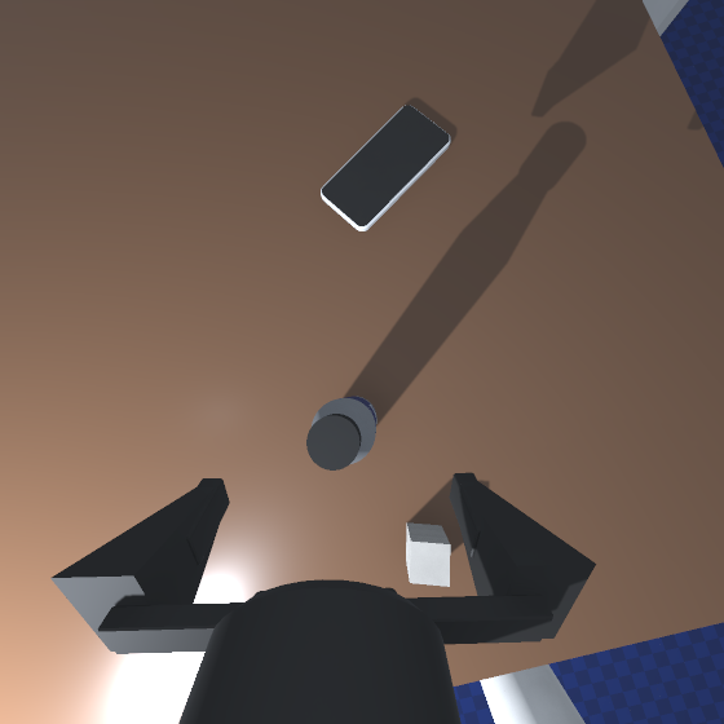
* **farther item, the cube located at (427,555) vs the phone located at (385,167):** phone
* **the bottle located at (340,433) depth value (m):** 0.15
* **camera-to-point at (49,269) distance (m):** 0.34
* **camera range to the point at (495,230) (m):** 0.31
